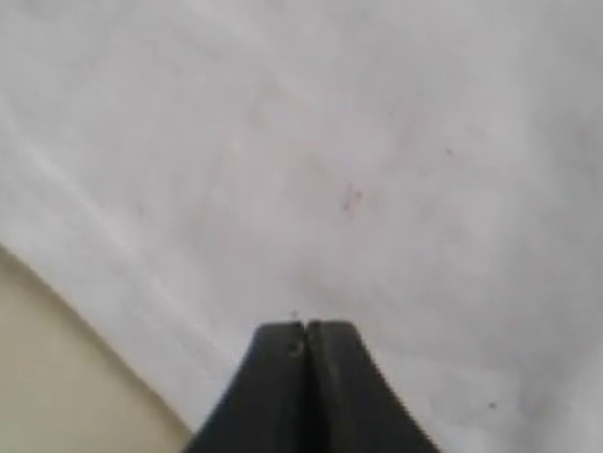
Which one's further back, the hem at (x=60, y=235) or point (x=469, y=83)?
The hem at (x=60, y=235)
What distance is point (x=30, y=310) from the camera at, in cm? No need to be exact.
20 centimetres
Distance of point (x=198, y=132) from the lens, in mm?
178 millimetres
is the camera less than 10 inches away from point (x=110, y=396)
Yes
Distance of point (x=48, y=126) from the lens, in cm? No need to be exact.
18 centimetres
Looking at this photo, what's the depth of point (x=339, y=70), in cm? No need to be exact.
17 centimetres
